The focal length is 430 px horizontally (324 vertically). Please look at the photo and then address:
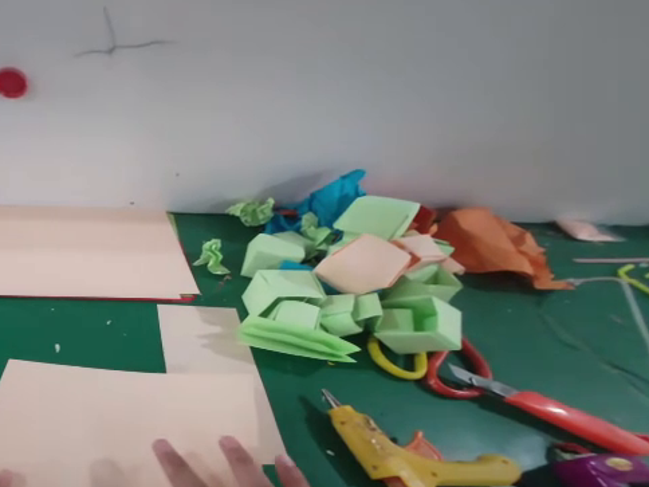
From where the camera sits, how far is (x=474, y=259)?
2.307 ft

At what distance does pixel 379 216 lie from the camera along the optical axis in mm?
550

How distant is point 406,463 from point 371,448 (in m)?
0.025

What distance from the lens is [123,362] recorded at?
0.338 meters

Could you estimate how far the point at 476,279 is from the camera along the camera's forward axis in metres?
0.714

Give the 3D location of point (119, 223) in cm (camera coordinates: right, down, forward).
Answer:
(-24.1, -4.6, 52.4)

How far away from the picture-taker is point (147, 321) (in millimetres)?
398

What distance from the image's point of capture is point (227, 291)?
19.15 inches

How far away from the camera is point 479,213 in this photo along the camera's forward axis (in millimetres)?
774

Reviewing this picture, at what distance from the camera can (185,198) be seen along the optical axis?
1.965ft

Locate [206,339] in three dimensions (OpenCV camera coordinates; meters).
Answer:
(-0.099, 0.118, 0.406)

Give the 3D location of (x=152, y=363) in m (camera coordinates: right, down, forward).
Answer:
(-0.135, 0.136, 0.351)

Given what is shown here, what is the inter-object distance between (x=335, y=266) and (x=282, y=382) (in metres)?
0.163

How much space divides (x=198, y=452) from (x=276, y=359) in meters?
0.155

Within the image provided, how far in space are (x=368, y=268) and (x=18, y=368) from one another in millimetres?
353

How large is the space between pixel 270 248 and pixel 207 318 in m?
0.131

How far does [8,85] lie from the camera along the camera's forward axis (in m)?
0.354

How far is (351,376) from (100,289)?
271 millimetres
